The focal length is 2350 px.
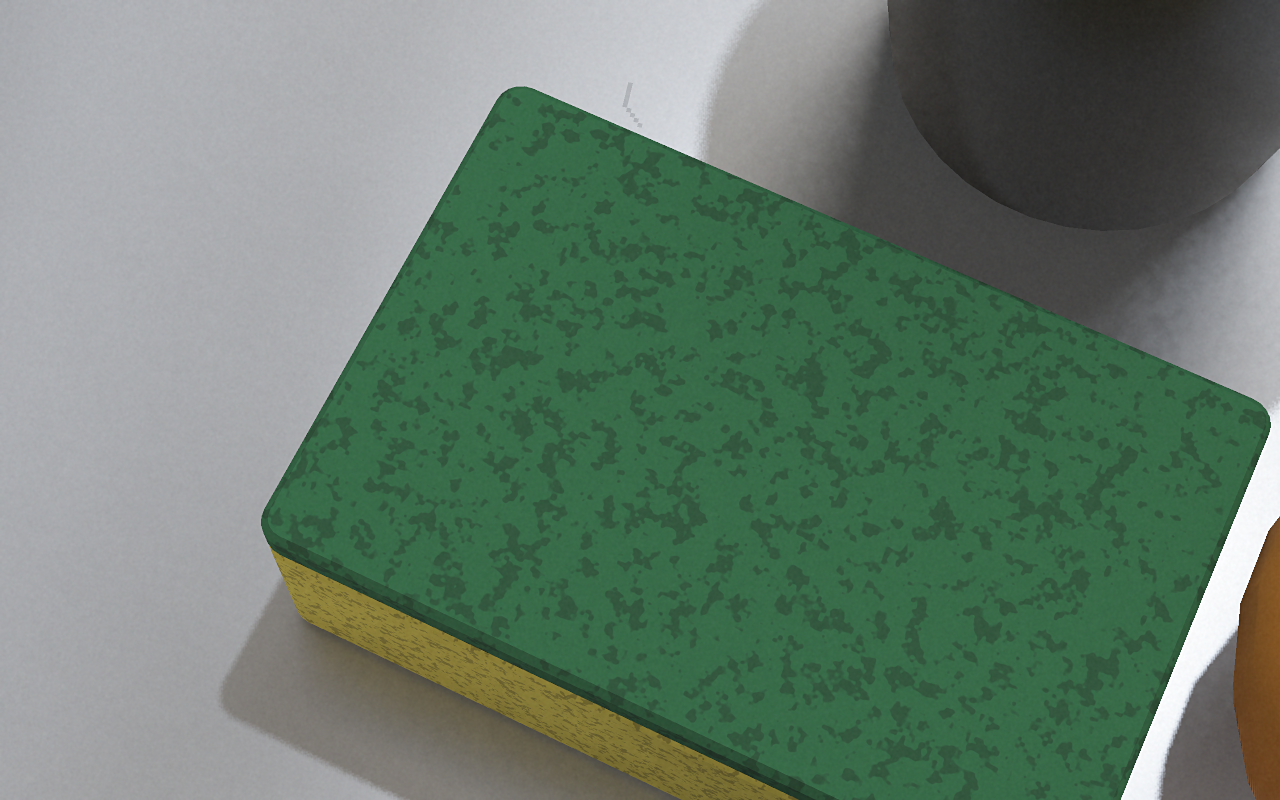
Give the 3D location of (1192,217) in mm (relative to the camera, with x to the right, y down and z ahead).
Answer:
(83, -27, 353)

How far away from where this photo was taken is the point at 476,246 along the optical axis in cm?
30.8

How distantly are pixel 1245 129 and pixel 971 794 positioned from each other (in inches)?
3.82

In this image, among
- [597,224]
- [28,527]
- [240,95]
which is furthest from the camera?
[240,95]

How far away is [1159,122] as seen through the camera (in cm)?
30.6

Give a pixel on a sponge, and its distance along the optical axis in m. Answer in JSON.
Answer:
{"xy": [755, 489], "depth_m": 0.296}

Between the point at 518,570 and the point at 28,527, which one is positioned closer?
the point at 518,570

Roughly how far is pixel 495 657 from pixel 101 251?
0.321ft

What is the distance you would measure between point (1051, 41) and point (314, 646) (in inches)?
5.09

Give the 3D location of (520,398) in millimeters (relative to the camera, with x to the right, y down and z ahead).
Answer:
(-15, 0, 301)

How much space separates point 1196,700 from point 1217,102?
0.276 ft

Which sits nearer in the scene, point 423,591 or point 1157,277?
point 423,591

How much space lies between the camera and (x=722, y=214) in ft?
1.018

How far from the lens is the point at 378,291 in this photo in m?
0.347

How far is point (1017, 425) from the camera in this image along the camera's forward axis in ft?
0.984

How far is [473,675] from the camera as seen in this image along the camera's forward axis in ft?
1.012

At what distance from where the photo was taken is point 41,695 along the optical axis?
1.064 ft

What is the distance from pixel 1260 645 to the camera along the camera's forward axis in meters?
0.283
